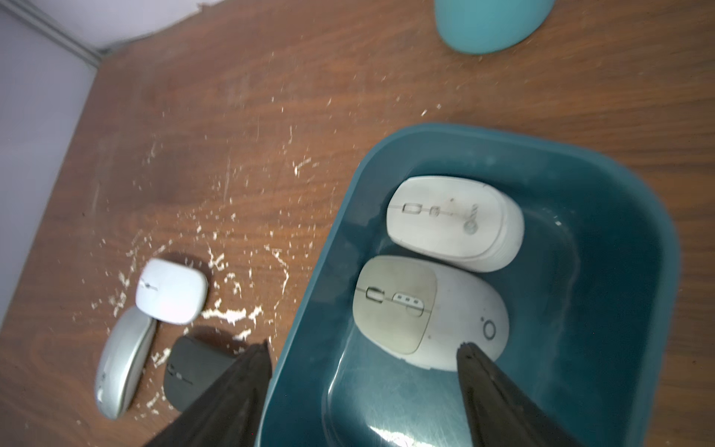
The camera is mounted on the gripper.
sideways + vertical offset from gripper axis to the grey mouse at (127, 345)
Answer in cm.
25.9 to the left; 15.5 down
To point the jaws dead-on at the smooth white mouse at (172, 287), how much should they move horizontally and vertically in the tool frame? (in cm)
20.7 to the left; 10.0 down
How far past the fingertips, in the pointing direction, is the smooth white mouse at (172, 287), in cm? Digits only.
15.0
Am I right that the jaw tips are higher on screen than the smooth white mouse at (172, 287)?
no
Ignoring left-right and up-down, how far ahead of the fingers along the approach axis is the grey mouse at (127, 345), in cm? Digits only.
12.5
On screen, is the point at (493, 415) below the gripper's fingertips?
yes
